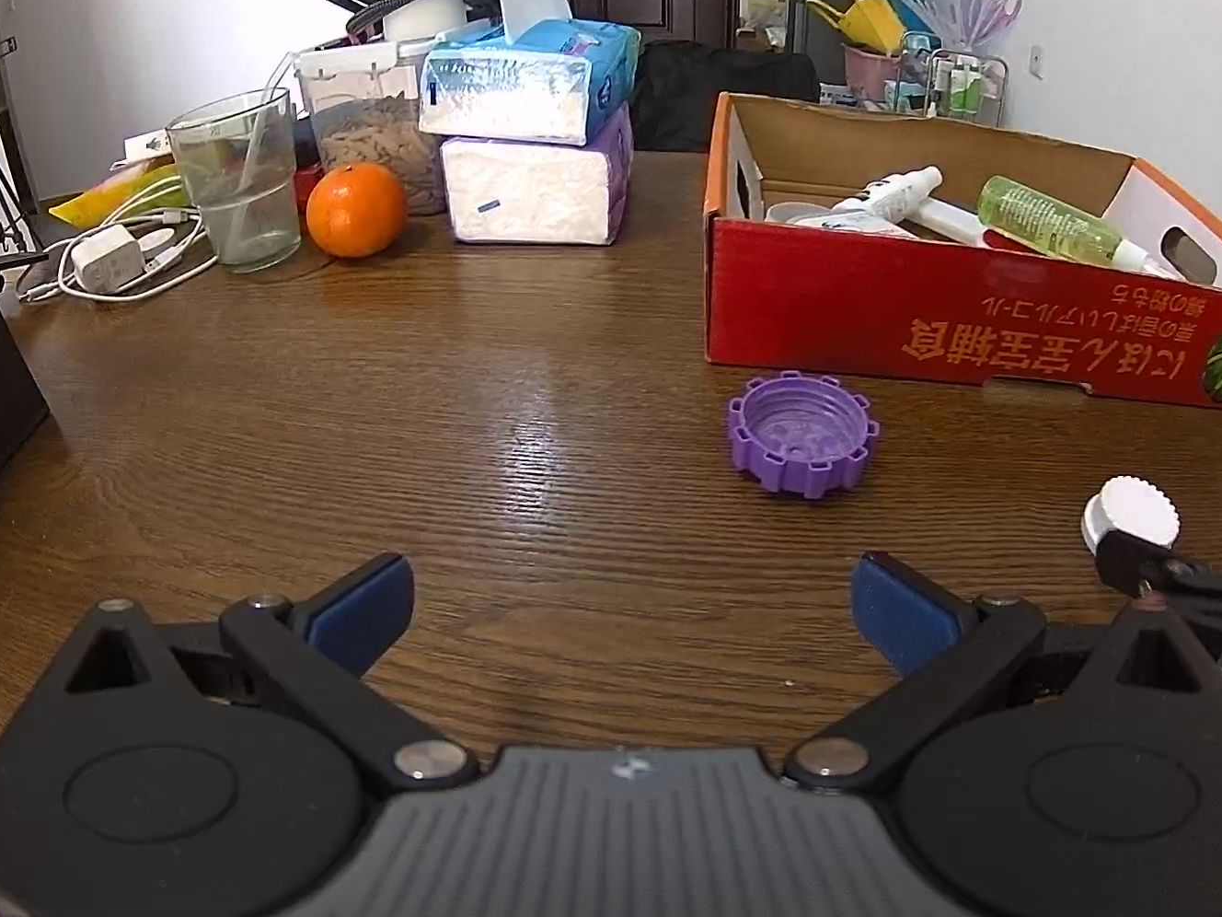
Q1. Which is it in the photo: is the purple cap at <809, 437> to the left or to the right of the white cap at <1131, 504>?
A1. left

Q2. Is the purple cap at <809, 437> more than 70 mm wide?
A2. No.

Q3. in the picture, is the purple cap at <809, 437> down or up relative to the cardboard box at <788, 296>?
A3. down

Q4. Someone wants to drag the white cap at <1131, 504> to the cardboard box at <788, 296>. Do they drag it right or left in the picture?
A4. left

